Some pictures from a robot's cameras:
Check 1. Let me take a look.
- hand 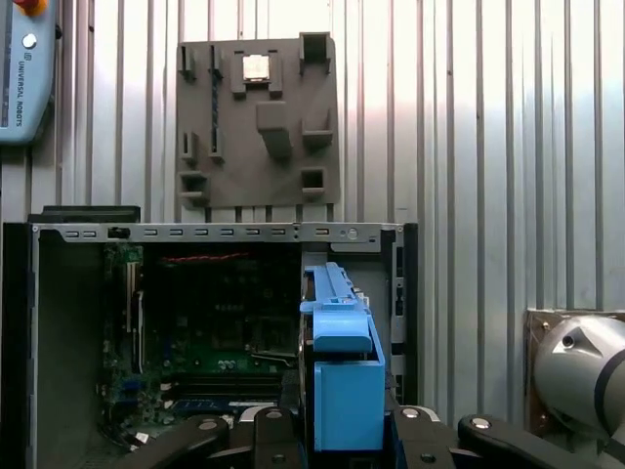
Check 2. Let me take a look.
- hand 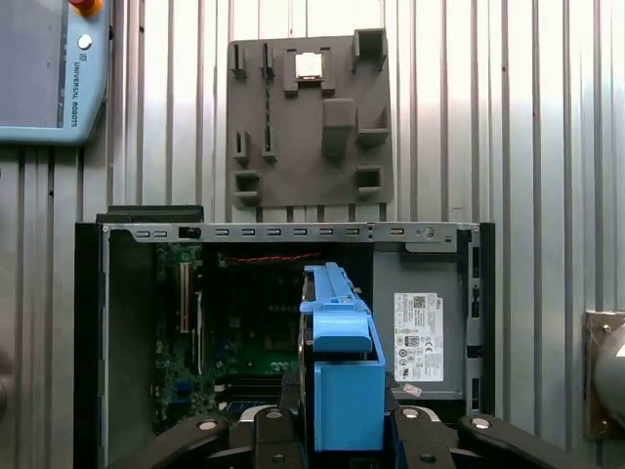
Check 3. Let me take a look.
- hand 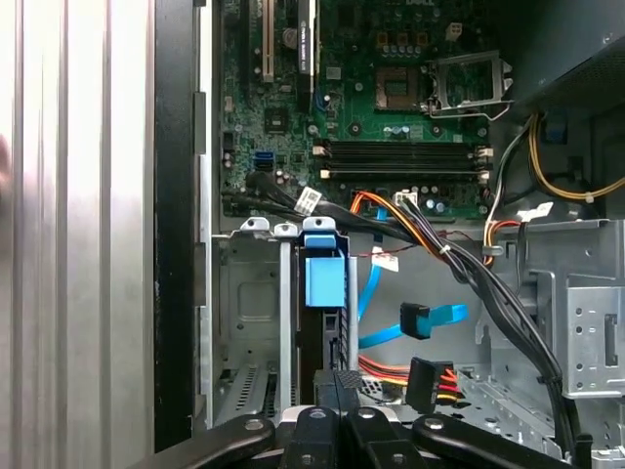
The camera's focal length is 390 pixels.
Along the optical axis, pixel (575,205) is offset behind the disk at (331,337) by 14.6 centimetres.
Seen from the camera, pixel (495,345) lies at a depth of 31.0 centimetres.
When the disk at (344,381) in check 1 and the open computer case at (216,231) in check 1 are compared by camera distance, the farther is the open computer case.
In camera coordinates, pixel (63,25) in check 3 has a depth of 36.0 centimetres.
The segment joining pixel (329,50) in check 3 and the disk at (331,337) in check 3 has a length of 26.5 centimetres.
